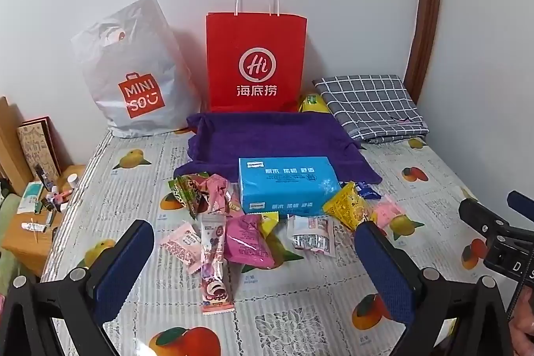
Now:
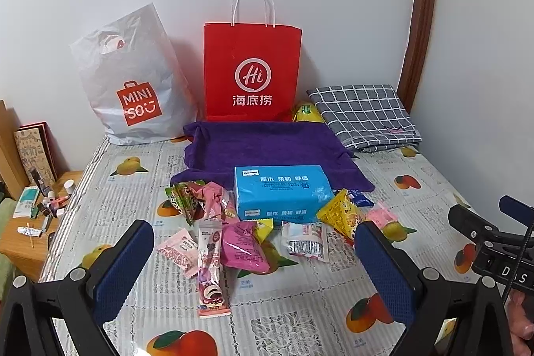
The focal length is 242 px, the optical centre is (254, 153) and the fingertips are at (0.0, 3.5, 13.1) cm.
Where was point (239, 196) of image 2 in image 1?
[243, 189]
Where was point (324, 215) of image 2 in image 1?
[331, 208]
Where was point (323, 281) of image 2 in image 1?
[329, 277]
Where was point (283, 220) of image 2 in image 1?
[289, 213]
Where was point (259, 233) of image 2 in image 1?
[263, 227]
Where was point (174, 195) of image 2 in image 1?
[177, 188]
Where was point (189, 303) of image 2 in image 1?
[192, 299]
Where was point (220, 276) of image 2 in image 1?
[224, 271]
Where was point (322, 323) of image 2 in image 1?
[327, 320]
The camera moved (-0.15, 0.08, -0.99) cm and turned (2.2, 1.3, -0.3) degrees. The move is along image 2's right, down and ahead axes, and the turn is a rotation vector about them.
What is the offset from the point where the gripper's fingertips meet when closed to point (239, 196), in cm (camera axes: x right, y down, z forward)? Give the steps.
Same point in image 1: (243, 189)
Lens distortion: small
Without the rotation = (243, 189) rotated by (-2.2, -1.3, 0.3) degrees = (237, 199)
Disparity in y = 199 - 196 = 3 px, too small to triangulate
Depth ~ 35.5 cm
Right of the camera ~ -2.4 cm
Down from the camera ~ 6.4 cm
Offset = (right, down, depth) - fingertips = (-2.4, 6.4, 35.5) - (0.0, 3.5, 13.1) = (-2.4, 2.9, 22.4) cm
Is that point where the fingertips would close? no
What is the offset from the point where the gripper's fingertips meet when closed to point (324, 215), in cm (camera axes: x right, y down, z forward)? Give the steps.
Same point in image 1: (331, 208)
Lens distortion: small
Without the rotation = (331, 208) rotated by (-2.2, -1.3, 0.3) degrees = (325, 218)
Disparity in y = 218 - 215 = 3 px, too small to triangulate
Depth ~ 36.2 cm
Right of the camera ~ 11.0 cm
Down from the camera ~ 9.8 cm
Offset = (right, down, depth) - fingertips = (11.0, 9.8, 36.2) - (0.0, 3.5, 13.1) = (11.0, 6.3, 23.1) cm
Is that point where the fingertips would close? no
